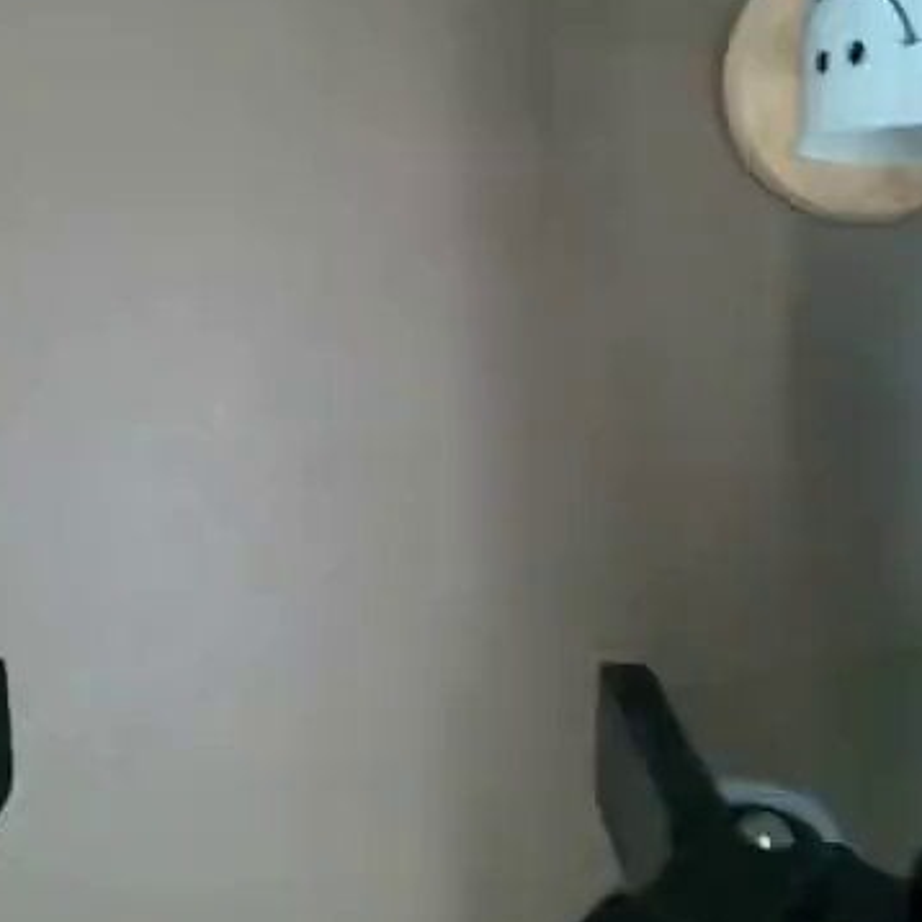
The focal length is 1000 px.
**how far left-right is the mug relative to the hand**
right: 20.2cm

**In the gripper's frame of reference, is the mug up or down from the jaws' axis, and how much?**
up: 12.4cm

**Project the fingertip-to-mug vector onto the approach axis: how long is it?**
21.8cm

